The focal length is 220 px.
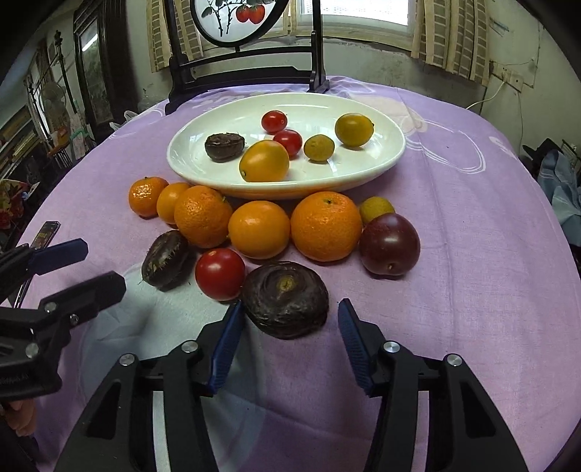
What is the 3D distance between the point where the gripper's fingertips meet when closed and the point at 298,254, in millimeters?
38

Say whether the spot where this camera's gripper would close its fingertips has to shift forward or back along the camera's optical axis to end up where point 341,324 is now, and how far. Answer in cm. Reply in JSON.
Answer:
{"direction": "back", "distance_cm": 1.9}

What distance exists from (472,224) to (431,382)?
16.2cm

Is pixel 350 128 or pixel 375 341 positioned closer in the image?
pixel 375 341

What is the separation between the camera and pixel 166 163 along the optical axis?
23.7 centimetres

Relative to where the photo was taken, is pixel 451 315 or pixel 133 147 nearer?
pixel 451 315

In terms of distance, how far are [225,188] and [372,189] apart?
4.92 inches

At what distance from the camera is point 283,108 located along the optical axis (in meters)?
0.29

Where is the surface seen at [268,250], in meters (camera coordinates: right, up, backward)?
(-0.014, -0.002, -0.132)

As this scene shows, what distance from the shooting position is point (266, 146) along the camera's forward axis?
0.510ft

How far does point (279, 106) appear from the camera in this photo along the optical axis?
0.950 feet

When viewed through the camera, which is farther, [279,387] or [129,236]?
[129,236]

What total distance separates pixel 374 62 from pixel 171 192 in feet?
3.37

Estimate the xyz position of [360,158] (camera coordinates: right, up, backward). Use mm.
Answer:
(69, 88, -203)

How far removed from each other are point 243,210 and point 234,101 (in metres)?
0.25

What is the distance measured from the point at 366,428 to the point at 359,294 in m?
0.08

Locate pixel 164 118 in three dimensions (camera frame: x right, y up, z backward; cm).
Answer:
(-26.9, 27.1, -35.8)

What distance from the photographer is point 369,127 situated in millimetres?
192

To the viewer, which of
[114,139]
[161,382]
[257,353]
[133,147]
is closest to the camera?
[161,382]

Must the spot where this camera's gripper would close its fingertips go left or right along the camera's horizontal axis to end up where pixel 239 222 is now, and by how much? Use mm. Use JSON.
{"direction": "left", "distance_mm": 33}

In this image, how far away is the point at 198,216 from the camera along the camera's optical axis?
130mm

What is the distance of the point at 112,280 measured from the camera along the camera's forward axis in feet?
0.29

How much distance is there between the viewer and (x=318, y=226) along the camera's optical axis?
12.7cm

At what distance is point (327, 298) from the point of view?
4.41 inches

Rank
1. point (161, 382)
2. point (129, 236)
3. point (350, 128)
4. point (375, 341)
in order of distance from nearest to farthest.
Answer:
point (161, 382) < point (375, 341) < point (129, 236) < point (350, 128)

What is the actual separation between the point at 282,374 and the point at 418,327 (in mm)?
84

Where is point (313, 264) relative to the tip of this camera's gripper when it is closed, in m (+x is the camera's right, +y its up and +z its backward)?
(0.013, 0.025, -0.016)
